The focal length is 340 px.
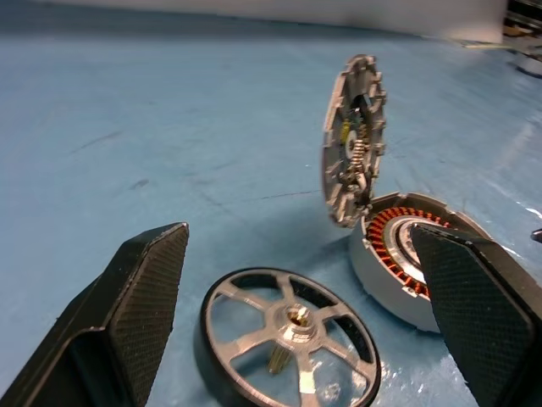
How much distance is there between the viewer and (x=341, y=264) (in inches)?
9.16

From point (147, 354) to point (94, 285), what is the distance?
0.065 feet

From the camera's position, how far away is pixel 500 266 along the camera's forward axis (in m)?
0.069

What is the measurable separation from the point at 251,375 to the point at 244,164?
0.184 metres

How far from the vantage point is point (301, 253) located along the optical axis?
0.233 metres

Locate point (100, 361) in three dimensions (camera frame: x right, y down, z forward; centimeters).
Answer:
(-3.2, 2.9, 6.1)

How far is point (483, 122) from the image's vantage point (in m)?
0.514

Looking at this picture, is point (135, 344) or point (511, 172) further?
point (511, 172)

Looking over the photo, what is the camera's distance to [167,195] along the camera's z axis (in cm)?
25.5

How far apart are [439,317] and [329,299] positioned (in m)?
0.100

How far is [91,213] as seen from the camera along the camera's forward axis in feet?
0.752

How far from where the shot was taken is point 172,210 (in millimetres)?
245

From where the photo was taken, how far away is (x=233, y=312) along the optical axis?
0.624ft

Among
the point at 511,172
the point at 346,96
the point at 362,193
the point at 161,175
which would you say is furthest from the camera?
the point at 511,172

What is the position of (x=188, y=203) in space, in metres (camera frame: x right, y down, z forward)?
(-0.063, -0.002, 0.253)

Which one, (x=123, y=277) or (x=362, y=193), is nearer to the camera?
(x=123, y=277)

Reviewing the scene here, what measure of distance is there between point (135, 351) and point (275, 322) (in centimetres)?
9.9

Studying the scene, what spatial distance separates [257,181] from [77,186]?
13.8 centimetres

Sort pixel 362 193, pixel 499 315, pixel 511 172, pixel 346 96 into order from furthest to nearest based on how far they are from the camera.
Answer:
pixel 511 172 > pixel 362 193 > pixel 346 96 > pixel 499 315

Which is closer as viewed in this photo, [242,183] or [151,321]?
[151,321]

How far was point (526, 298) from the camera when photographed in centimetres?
6.2

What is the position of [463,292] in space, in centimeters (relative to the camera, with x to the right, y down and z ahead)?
(4.5, 2.0, 7.8)

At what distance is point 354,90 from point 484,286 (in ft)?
0.415
